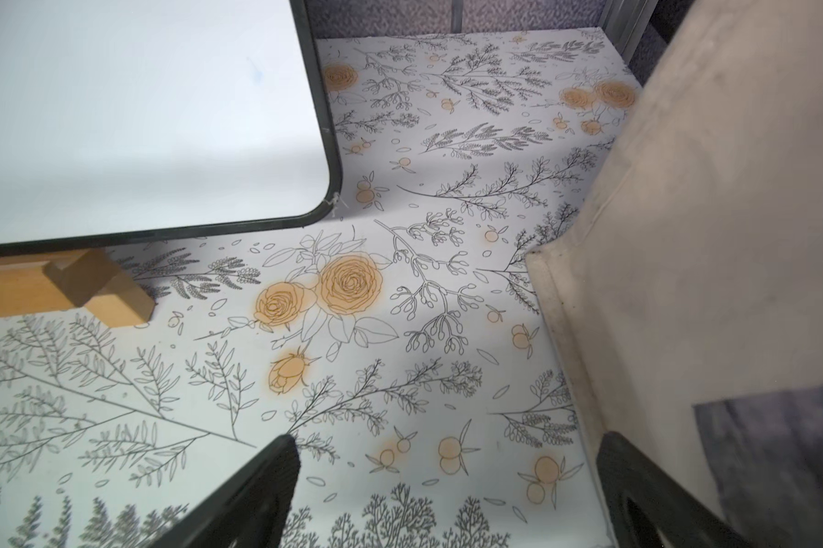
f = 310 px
What is the fingertip distance to the white flower-print table cover seen at column 356, row 333?
A. 3.8 inches
B. 5.9 inches
Answer: A
